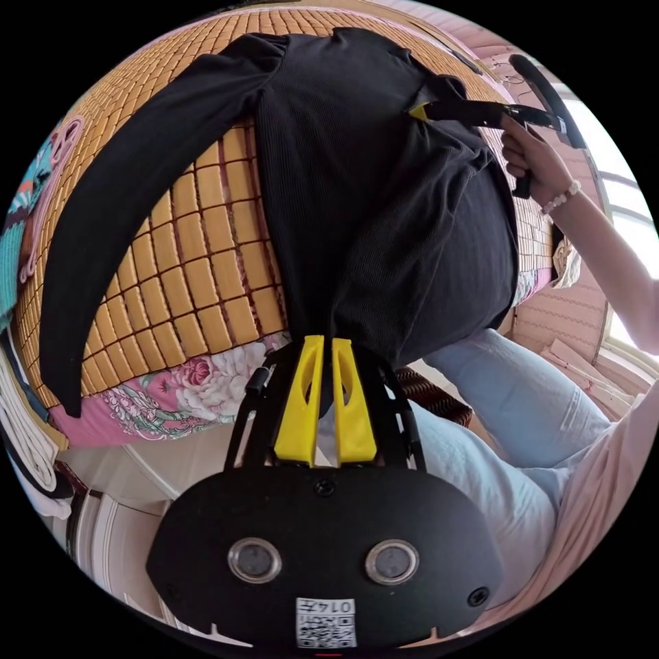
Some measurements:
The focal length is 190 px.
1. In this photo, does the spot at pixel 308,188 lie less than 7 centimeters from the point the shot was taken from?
no
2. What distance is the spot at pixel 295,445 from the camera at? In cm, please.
6.2 centimeters
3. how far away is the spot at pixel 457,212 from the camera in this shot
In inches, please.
7.7 inches
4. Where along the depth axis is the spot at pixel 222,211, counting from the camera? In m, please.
0.129 meters
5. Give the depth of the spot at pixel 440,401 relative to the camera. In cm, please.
46.9 centimeters
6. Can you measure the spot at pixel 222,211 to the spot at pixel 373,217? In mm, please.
136 millimeters
